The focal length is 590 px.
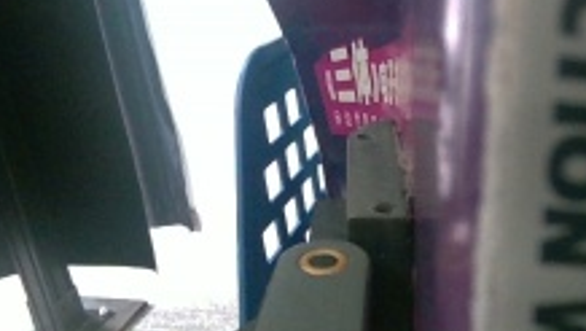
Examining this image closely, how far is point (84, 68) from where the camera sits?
1.33 m

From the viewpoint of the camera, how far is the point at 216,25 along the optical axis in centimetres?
171.2

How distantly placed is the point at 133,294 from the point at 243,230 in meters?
1.59

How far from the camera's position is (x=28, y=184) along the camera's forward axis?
4.750 feet

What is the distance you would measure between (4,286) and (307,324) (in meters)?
1.64

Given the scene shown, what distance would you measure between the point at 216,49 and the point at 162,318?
75.5 cm

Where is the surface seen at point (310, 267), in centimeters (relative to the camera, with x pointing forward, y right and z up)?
(7.5, 0.2, -1.3)

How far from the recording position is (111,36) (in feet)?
4.38

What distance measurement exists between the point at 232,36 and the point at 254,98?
157.2cm

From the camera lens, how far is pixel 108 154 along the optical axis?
1402mm

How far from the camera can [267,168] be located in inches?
7.75

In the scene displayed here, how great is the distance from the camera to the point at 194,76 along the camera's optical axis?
5.865 feet

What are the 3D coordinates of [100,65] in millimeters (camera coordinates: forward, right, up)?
(1322, -410, 218)

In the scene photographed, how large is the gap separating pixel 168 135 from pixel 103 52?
0.55m

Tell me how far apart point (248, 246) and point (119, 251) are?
4.533ft

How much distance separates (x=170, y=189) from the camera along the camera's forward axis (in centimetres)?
188.0

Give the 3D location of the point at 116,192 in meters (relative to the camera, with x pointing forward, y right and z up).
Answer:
(1.436, -0.404, -0.060)

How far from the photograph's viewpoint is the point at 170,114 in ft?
6.02
